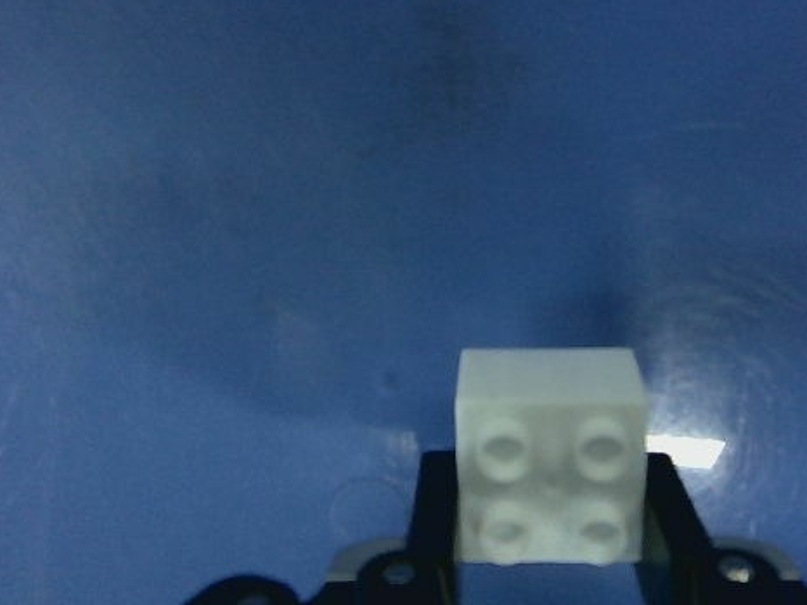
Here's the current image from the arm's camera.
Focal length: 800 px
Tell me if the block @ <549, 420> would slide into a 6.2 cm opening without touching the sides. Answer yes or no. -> yes
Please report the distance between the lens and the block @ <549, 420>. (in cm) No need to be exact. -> 14 cm
